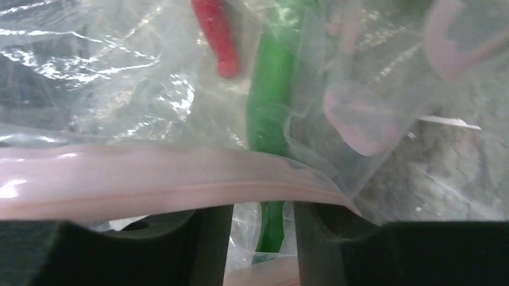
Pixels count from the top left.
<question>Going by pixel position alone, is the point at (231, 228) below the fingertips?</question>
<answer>yes</answer>
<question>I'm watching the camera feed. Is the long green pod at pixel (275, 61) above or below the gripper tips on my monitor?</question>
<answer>above</answer>
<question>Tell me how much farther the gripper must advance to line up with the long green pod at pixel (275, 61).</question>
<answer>0.029 meters</answer>
